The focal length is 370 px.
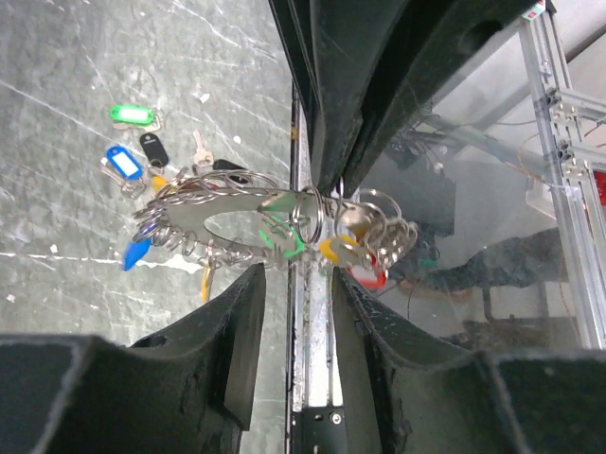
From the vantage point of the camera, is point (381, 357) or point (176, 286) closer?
point (381, 357)

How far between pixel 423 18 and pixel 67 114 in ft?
1.538

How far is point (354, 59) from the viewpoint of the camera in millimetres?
82

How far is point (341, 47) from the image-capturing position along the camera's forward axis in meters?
0.079

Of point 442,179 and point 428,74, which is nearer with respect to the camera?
point 428,74

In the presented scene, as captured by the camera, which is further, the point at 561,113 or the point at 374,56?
the point at 561,113

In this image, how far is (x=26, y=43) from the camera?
437 mm

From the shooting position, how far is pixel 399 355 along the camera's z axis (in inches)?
2.71

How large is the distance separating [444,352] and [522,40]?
954 mm

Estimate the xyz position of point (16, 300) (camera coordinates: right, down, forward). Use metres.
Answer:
(-0.282, 0.070, 0.362)

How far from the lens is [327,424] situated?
0.407 m

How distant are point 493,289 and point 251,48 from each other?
21.32 inches

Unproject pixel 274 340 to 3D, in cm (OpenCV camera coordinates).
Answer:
(-3.2, 12.8, 42.8)

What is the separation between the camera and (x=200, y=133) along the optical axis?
472mm

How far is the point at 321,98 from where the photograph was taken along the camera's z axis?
0.095 m

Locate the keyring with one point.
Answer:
(294,242)

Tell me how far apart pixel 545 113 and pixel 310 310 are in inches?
24.66

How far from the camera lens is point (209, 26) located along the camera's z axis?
524 millimetres
